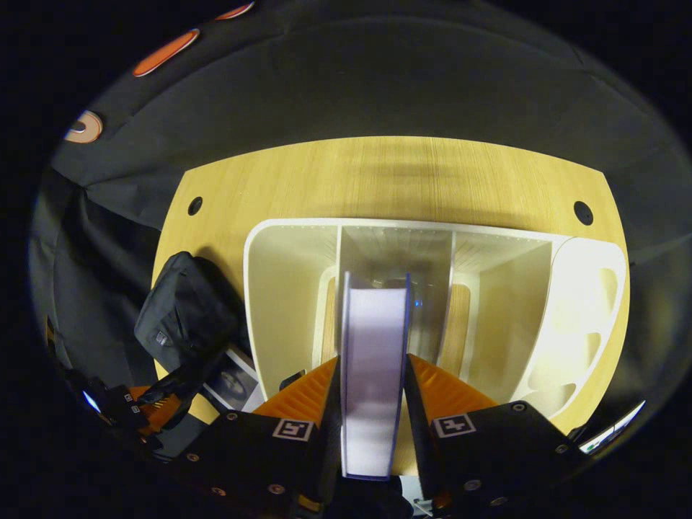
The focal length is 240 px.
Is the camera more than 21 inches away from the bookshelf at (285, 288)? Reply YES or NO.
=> NO.
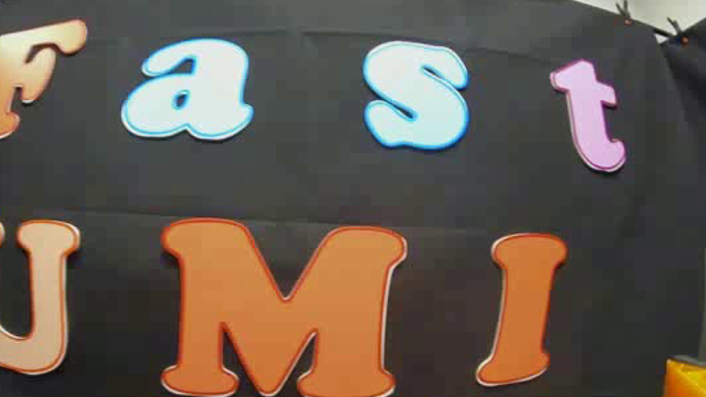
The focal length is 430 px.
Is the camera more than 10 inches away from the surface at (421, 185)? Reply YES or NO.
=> YES.
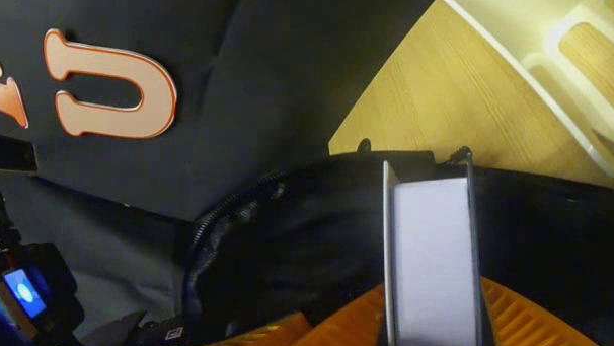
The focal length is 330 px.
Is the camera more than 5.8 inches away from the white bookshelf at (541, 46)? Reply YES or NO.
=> YES.
